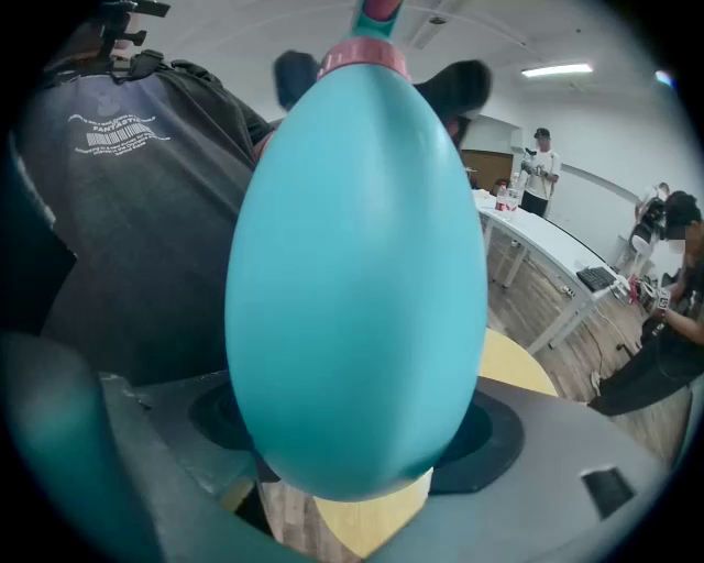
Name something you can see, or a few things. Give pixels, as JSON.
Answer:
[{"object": "bottle", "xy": [359, 276]}]

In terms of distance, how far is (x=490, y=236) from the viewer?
1.118 metres
